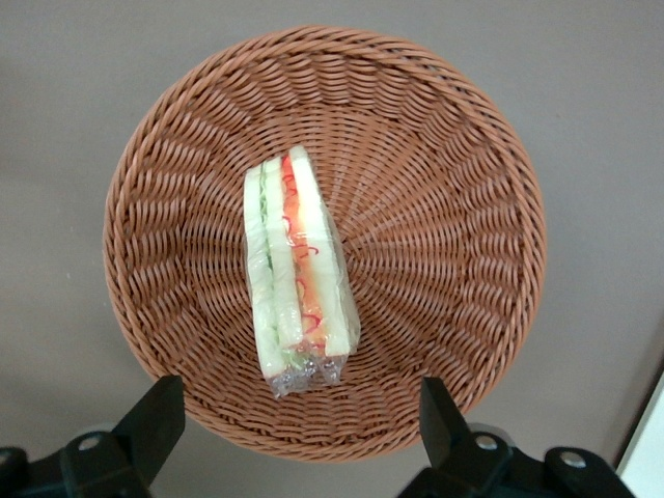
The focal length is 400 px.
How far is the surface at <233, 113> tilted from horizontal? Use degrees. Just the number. 61
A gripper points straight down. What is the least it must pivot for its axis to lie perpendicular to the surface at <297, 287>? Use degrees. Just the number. 44
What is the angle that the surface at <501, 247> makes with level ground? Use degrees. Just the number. 65
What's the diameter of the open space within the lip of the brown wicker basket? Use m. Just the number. 0.271
